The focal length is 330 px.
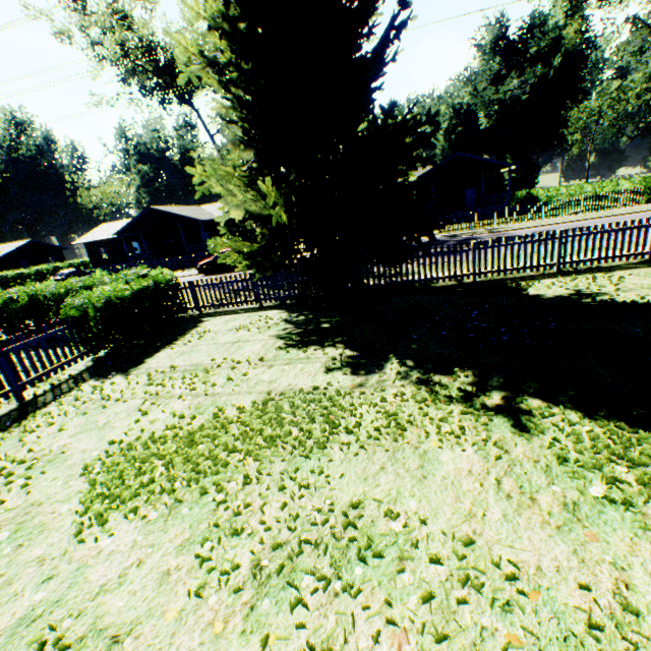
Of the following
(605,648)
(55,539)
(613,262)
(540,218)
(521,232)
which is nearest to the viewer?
(605,648)

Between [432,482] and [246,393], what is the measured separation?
3.62 m

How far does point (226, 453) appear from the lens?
442cm

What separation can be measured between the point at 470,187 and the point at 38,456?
4347 cm

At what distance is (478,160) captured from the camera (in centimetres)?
3288

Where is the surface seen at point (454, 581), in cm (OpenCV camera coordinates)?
(100, 198, 253)

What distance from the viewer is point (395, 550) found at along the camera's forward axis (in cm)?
282

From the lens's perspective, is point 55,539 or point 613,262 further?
point 613,262

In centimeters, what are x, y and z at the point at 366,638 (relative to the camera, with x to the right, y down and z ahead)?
(29, 219, 228)

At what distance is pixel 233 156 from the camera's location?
30.1 feet

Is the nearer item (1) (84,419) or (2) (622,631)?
(2) (622,631)

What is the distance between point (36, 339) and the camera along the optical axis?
7.61 meters

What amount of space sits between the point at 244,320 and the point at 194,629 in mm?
8687

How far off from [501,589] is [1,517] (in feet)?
17.9

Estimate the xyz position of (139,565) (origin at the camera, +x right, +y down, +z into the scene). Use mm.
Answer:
(-1750, 2258, 3068)

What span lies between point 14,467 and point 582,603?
6.96 meters

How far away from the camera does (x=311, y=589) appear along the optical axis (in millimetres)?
2631

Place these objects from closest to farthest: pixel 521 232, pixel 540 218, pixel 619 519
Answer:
pixel 619 519
pixel 521 232
pixel 540 218

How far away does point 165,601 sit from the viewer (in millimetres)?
2719

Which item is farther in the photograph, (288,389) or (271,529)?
(288,389)

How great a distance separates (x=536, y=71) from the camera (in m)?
37.6

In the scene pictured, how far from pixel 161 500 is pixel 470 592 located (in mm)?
3280

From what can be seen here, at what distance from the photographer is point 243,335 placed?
30.3ft
